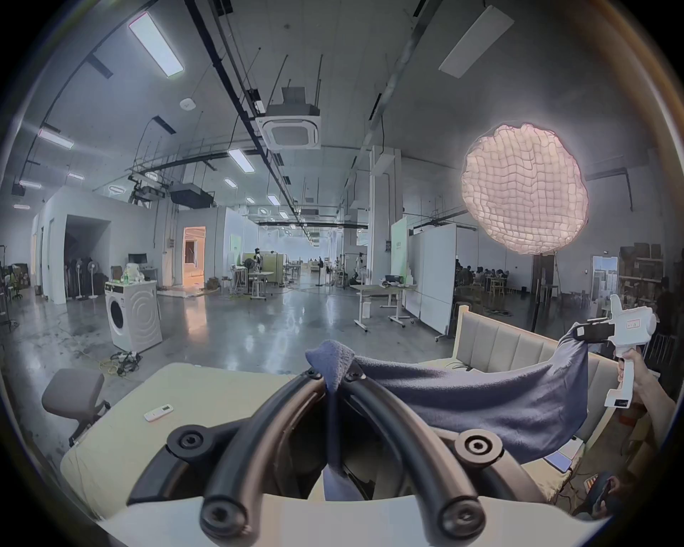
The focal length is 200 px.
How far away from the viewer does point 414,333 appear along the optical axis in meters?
3.081

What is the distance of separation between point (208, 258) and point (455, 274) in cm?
691.7

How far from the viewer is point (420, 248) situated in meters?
3.845

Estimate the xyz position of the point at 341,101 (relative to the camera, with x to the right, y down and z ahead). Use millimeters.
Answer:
(-12, -4177, 3718)

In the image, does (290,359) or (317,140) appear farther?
(317,140)

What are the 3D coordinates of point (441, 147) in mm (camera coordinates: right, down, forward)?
(3118, -3980, 5057)

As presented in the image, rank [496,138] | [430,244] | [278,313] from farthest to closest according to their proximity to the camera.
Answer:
[278,313]
[430,244]
[496,138]

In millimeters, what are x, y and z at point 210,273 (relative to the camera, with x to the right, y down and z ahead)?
(-4403, -39, 5842)

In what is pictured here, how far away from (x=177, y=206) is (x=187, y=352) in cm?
634.2

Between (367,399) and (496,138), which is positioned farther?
(496,138)

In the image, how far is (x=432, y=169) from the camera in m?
6.186

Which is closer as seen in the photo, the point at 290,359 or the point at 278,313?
the point at 290,359

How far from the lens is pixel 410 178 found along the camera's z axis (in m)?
6.100

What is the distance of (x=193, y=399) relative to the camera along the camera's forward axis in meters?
0.669

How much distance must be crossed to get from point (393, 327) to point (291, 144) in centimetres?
380.7

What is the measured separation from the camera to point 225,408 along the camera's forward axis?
0.674 meters

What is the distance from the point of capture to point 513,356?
0.745 meters

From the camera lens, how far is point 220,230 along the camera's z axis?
589.4 cm

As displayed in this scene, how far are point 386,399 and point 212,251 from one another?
728.3 cm

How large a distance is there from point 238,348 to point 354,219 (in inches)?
223.76

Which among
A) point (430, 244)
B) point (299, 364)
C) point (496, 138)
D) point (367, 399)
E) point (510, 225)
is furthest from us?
point (430, 244)

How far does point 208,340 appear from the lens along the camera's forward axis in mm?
2405

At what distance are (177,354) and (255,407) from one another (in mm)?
2021
